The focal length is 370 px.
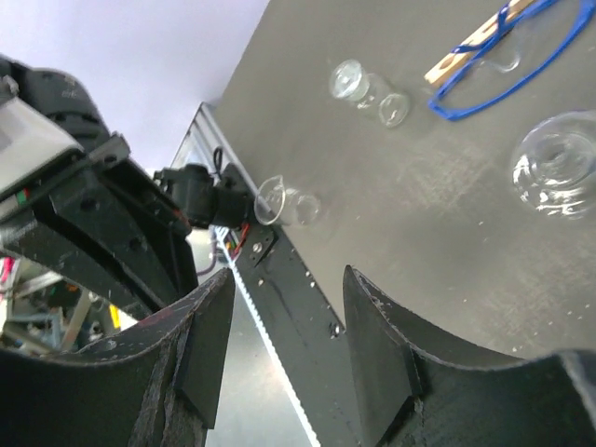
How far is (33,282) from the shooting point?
8.847ft

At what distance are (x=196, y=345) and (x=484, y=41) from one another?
0.38 metres

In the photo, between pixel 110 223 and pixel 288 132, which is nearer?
pixel 110 223

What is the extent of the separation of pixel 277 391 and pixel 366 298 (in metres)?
0.44

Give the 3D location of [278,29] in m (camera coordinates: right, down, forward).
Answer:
(-0.032, -0.332, 0.611)

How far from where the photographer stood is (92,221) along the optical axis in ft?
0.56

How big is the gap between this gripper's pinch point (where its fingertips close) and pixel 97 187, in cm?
9.7

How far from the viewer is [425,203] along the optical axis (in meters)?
0.38

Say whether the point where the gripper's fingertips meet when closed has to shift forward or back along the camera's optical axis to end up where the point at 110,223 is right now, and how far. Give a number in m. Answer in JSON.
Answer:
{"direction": "forward", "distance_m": 0.028}

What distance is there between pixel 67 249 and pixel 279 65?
1.669ft

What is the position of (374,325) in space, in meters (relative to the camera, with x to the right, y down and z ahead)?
(0.020, 0.025, 0.093)

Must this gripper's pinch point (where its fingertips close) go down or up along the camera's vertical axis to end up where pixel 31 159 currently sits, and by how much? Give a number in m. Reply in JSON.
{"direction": "up", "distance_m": 0.050}

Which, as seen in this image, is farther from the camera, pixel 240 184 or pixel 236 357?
pixel 240 184

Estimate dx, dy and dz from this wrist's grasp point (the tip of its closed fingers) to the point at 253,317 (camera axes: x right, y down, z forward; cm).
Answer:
(-6.4, 11.8, 40.9)

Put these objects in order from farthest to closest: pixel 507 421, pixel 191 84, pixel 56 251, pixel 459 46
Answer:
1. pixel 191 84
2. pixel 459 46
3. pixel 56 251
4. pixel 507 421

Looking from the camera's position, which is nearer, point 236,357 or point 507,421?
point 507,421

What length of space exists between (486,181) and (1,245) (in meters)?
0.36

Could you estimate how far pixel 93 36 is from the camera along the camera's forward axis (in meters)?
0.60

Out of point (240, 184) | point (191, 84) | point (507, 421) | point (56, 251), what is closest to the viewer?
point (507, 421)

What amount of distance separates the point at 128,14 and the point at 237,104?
227 millimetres

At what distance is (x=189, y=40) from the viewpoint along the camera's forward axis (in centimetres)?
67.4

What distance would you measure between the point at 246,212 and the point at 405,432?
1.721 ft

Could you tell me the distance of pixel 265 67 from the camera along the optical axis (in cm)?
62.4

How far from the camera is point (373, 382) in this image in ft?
0.31

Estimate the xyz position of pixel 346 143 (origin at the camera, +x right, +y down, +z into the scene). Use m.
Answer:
(0.063, -0.106, 0.467)

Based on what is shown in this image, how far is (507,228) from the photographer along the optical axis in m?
0.32

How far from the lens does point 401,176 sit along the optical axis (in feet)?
1.32
